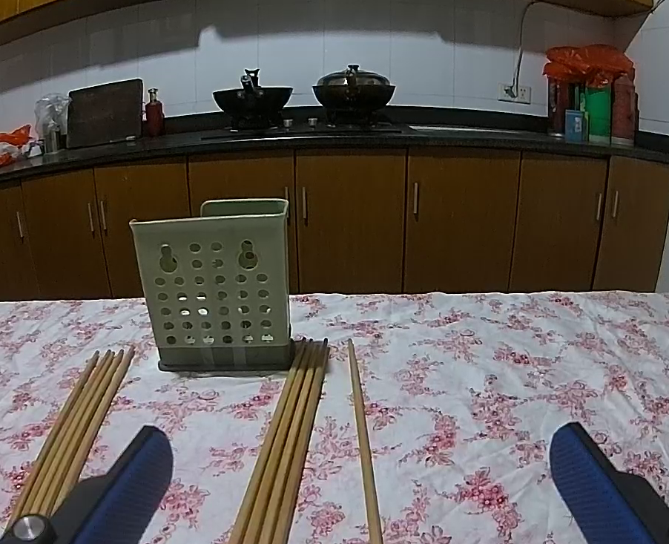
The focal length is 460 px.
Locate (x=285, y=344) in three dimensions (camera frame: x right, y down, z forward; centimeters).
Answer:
(-4.4, 6.4, 40.2)

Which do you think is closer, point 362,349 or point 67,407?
point 67,407

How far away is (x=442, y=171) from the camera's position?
4.971 ft

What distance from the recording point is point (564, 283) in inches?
65.07

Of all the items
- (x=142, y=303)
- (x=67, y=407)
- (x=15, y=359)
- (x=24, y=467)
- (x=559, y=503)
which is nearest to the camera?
(x=559, y=503)

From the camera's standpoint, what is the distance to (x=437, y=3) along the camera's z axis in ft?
5.91

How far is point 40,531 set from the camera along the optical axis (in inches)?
2.38

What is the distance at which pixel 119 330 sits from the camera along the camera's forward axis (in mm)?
475

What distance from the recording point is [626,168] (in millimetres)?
1489

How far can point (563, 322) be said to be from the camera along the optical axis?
0.48 m

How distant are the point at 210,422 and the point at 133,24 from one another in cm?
216.5

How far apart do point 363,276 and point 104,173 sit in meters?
1.03

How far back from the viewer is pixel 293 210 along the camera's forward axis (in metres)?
1.56

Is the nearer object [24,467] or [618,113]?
[24,467]

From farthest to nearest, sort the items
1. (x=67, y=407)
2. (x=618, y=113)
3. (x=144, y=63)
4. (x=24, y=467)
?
(x=144, y=63) > (x=618, y=113) > (x=67, y=407) > (x=24, y=467)

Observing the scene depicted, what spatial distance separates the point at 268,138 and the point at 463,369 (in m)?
1.25

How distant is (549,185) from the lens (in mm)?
1522

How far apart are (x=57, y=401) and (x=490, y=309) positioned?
1.575 ft

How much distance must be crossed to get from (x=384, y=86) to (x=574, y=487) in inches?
67.04

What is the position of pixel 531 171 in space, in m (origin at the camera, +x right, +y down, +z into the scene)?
(0.702, -0.371, 1.508)

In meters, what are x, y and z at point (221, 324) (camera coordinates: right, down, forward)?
(-0.100, 0.045, 0.391)

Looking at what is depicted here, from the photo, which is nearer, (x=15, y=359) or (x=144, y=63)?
(x=15, y=359)

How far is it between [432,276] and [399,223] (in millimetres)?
239
